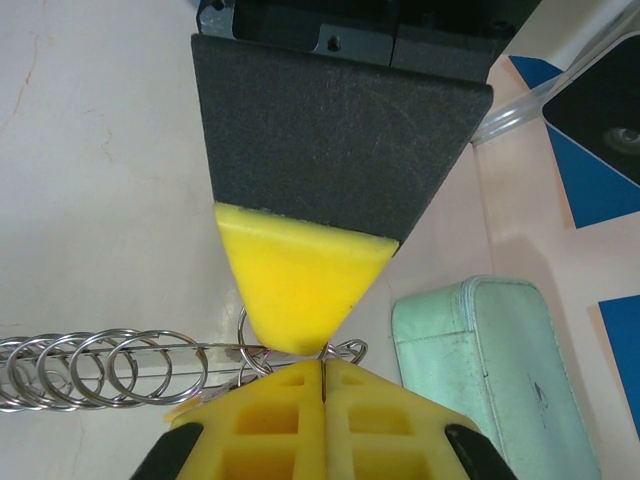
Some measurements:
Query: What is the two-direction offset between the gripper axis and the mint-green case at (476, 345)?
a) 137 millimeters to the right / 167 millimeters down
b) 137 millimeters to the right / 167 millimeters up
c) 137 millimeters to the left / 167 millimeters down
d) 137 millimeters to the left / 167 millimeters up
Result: a
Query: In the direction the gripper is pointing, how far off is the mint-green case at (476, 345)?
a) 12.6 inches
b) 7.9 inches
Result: b
